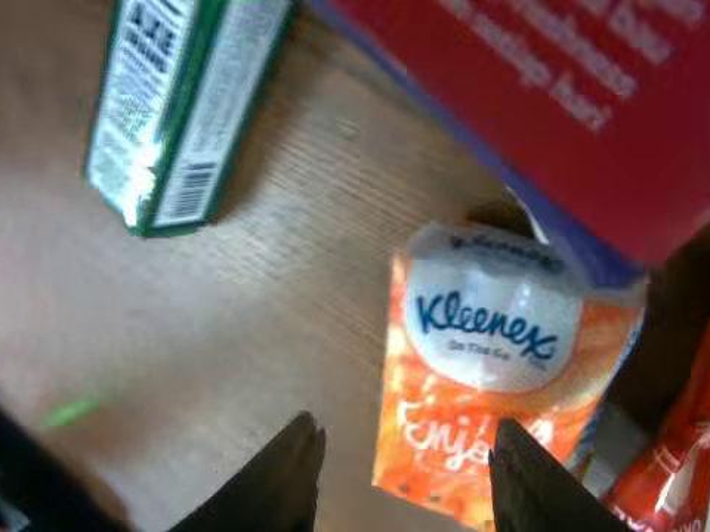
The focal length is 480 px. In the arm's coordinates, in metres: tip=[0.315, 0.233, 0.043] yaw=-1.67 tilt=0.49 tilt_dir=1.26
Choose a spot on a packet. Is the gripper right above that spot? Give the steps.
Packet: pixel (506, 340)
Where the gripper would land: (439, 391)
Offset right in the picture ≈ 0.014 m
Offset up in the picture ≈ 0.015 m
Picture right, in the arm's axes = (cos(yaw), sin(yaw)) = (cos(-1.67), sin(-1.67)) = (-0.099, -0.995)
Picture up, in the arm's axes = (-sin(yaw), cos(yaw)) = (0.995, -0.099)
Move = offset right × picture right + offset up × picture up = 0.014 × (-0.099, -0.995) + 0.015 × (0.995, -0.099) = (0.014, -0.015) m
New position = tip + move = (0.315, 0.233) + (0.014, -0.015) = (0.329, 0.218) m
Length of the move = √(0.014² + (-0.015)²) = 0.021 m
Lined up (within 0.02 m)? 0.021 ≥ 0.02, so no
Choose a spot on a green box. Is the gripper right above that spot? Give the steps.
Green box: pixel (191, 46)
Where the gripper would land: (439, 391)
Offset right in the picture ≈ -0.074 m
Offset up in the picture ≈ 0.077 m
Picture right, in the arm's axes = (cos(yaw), sin(yaw)) = (cos(-1.67), sin(-1.67)) = (-0.099, -0.995)
Picture up, in the arm's axes = (-sin(yaw), cos(yaw)) = (0.995, -0.099)
Move = offset right × picture right + offset up × picture up = -0.074 × (-0.099, -0.995) + 0.077 × (0.995, -0.099) = (0.084, 0.066) m
New position = tip + move = (0.315, 0.233) + (0.084, 0.066) = (0.399, 0.299) m
Length of the move = √(0.084² + 0.066²) = 0.107 m
Lined up (within 0.02 m)? 0.107 ≥ 0.02, so no
